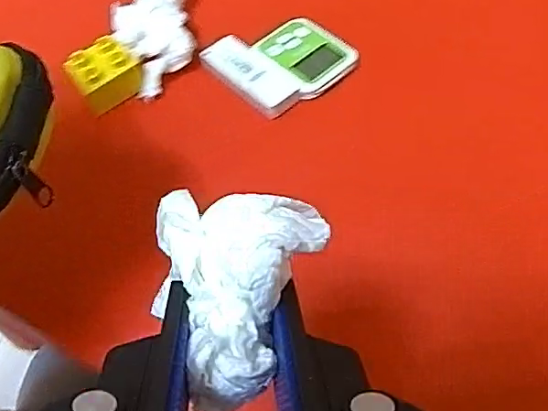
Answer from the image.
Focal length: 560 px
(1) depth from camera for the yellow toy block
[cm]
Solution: Approx. 28.5 cm
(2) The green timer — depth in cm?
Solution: Approx. 29.5 cm
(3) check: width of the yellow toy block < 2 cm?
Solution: No
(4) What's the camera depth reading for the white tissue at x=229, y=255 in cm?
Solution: Approx. 11.1 cm
